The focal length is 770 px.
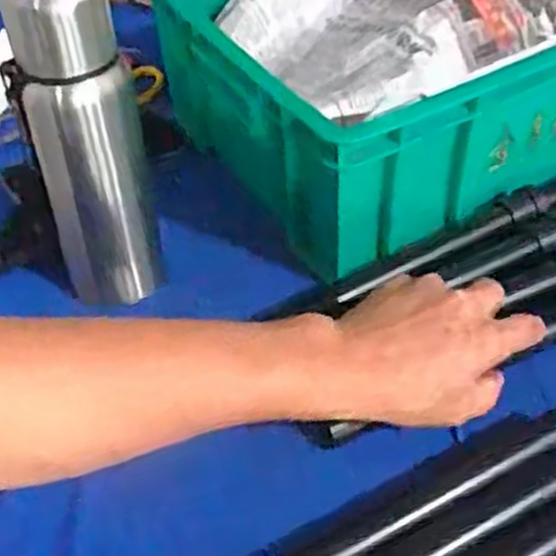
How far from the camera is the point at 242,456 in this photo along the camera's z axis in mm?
487

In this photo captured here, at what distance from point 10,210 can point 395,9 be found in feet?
1.177

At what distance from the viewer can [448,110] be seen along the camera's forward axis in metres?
0.509

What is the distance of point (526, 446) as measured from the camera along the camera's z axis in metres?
0.470

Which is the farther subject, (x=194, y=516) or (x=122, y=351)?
(x=194, y=516)

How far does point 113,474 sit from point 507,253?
1.047 feet

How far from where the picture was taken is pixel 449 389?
443 millimetres

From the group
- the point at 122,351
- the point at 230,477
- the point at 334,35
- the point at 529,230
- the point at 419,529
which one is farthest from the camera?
the point at 334,35

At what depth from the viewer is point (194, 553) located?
453 mm

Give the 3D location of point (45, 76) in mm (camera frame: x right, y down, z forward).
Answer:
(-138, -119, 453)

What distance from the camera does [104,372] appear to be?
0.382m

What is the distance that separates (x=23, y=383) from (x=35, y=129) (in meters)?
0.188

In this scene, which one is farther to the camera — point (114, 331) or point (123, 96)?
point (123, 96)

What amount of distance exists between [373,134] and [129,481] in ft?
0.872

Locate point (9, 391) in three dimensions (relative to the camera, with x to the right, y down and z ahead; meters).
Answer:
(-0.126, 0.053, 0.364)

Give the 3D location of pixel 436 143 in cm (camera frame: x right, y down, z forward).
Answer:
(11.0, -9.3, 52.9)

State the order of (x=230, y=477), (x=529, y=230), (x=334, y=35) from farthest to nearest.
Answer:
(x=334, y=35) → (x=529, y=230) → (x=230, y=477)

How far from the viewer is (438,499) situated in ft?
1.467

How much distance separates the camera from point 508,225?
1.939 ft

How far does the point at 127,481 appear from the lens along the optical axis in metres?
0.478

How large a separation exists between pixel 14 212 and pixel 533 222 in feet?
1.374

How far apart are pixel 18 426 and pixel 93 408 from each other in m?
0.036

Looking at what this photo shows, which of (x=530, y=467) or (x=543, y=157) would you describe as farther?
(x=543, y=157)
